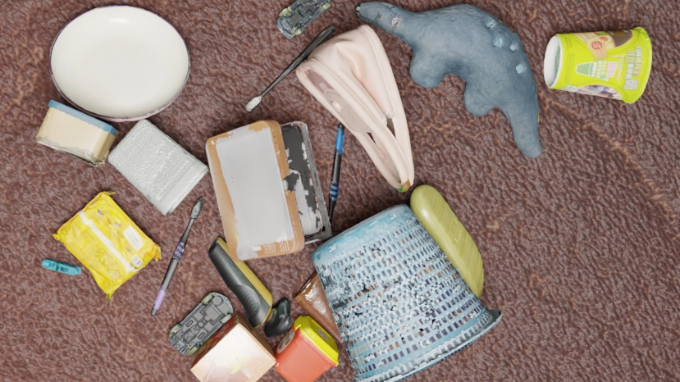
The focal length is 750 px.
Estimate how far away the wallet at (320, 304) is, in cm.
111.7
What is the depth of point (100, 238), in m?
1.058
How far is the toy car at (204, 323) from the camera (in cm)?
109.9
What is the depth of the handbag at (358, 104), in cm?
103.9
